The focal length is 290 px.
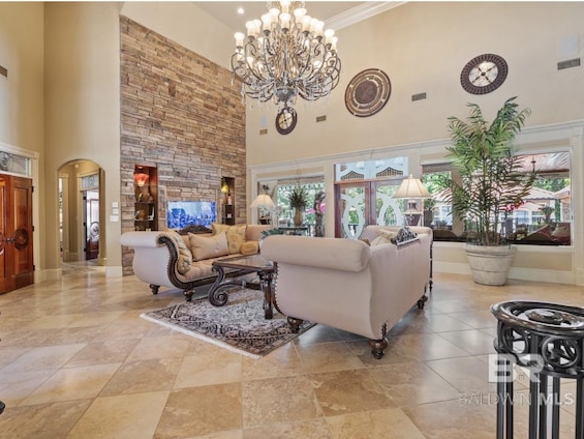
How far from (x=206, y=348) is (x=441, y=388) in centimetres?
179

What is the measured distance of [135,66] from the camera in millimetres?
5662

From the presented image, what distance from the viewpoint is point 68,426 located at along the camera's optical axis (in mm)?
1577

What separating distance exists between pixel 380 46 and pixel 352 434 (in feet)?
22.7

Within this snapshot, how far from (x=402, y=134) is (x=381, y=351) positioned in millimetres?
4871

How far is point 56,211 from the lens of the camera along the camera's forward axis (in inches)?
213

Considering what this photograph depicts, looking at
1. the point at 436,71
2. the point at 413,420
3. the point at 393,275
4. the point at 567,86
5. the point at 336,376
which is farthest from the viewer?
the point at 436,71

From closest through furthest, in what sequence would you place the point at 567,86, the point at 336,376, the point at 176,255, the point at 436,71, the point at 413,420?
the point at 413,420 < the point at 336,376 < the point at 176,255 < the point at 567,86 < the point at 436,71

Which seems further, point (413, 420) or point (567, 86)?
point (567, 86)

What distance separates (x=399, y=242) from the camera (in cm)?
261

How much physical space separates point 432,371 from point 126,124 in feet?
20.0

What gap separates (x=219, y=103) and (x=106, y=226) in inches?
159

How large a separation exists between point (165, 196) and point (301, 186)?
3195 mm

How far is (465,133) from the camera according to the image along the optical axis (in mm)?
5266

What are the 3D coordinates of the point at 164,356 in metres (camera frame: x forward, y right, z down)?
(2.35, -1.03, 1.10)

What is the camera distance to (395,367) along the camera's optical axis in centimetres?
217

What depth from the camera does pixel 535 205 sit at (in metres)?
4.94

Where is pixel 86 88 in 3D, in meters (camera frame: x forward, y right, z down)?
(5.36, -3.81, -2.42)

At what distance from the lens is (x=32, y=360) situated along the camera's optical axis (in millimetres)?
2284

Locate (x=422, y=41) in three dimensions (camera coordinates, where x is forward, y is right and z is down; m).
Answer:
(5.81, 2.55, -3.48)

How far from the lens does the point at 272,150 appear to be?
25.8 ft

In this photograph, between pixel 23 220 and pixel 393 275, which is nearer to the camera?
pixel 393 275

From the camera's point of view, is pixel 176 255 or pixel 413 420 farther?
pixel 176 255
